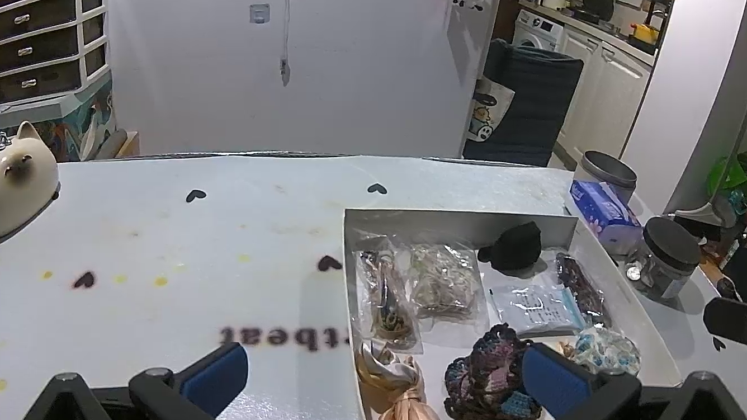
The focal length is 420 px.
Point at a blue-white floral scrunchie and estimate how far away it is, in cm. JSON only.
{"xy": [609, 347], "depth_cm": 34.7}
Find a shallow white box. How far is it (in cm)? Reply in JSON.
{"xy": [464, 225], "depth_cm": 49.7}
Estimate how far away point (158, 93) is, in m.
1.07
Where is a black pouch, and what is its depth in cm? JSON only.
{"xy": [514, 246], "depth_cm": 47.3}
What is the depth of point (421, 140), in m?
1.33
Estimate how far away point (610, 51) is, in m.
1.87
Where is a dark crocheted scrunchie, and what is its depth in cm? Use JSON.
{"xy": [490, 370], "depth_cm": 32.3}
